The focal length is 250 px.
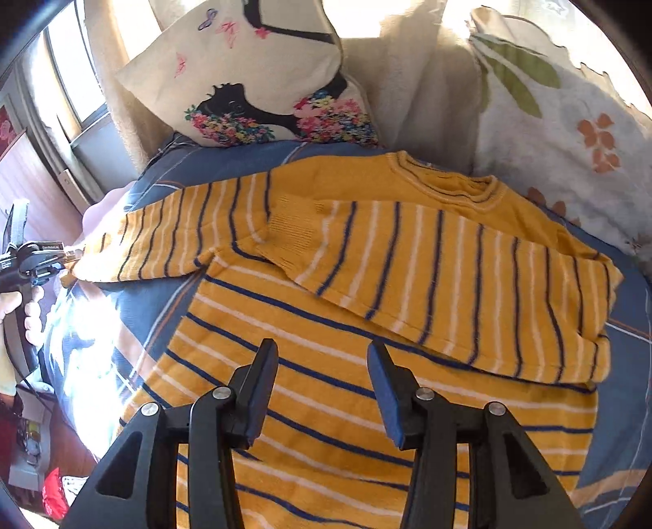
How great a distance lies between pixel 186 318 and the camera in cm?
20.2

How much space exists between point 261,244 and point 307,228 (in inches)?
1.81

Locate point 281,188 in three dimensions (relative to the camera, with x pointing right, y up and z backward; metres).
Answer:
(-0.046, 0.104, -0.269)

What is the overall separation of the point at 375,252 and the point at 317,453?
0.16m

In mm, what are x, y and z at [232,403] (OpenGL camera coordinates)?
(-29, -40, -70)

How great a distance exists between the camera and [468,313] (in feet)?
0.58

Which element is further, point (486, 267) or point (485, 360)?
point (486, 267)

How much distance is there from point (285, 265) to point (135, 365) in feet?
0.60

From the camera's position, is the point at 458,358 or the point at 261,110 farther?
the point at 261,110

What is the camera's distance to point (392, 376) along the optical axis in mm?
86

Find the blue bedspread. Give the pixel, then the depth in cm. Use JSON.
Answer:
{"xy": [207, 164], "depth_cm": 33.4}

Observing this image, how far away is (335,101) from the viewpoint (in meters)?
0.25

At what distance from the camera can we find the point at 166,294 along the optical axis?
0.22 meters

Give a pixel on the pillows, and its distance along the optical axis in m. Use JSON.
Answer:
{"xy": [253, 81], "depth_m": 0.212}

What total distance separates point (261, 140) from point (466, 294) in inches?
13.47

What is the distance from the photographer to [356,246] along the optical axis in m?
0.21

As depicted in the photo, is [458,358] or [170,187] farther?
[170,187]

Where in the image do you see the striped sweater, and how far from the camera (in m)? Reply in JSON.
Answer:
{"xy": [367, 326], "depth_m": 0.183}

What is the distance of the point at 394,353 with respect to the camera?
0.17 metres

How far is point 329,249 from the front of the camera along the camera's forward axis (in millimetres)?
210
